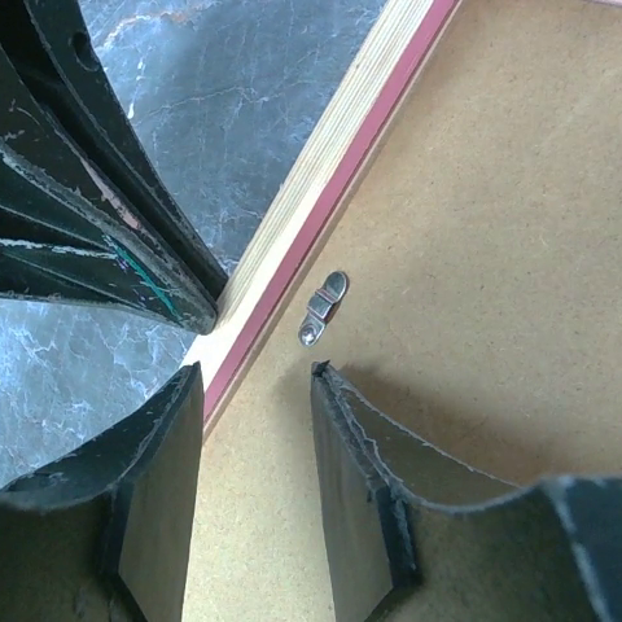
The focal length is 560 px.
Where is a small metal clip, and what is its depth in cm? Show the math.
Pixel: (328, 294)
Endpoints: (301, 342), (341, 272)
Span in pixels = √((341 − 301)² + (342 − 272)²) = 81 px
True span ≈ 2.3 cm
Depth = focal length × true span / span in pixels = 560 × 2.3 / 81 = 15.9 cm
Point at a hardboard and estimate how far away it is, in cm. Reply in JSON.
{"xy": [569, 245], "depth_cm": 11.9}
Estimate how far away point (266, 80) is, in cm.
20.7
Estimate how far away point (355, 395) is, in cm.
11.7
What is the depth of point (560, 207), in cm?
12.2
